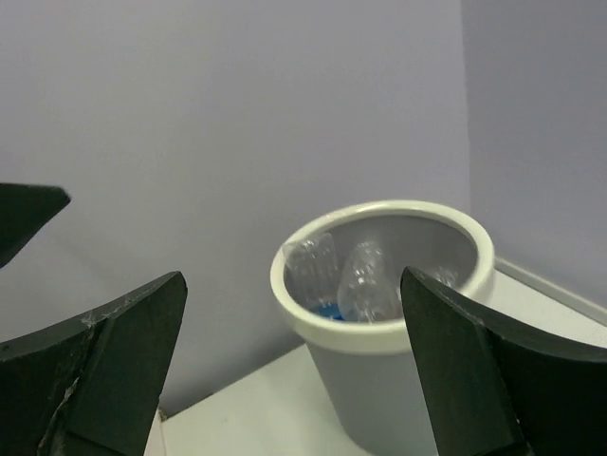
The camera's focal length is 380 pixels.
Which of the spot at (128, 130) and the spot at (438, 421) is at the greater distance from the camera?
It's the spot at (128, 130).
